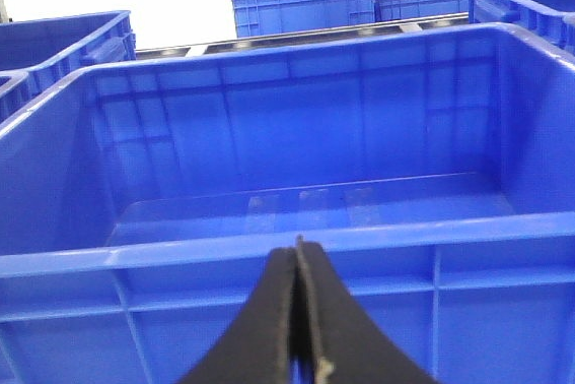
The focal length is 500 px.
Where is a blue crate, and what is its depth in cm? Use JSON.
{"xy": [336, 5], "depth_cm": 142.3}
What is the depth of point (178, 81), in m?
0.495
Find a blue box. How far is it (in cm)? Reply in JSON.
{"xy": [16, 60], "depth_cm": 82.7}
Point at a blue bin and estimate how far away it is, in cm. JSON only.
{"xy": [444, 157], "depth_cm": 52.4}
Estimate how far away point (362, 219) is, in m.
0.480
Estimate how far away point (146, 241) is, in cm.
48.9
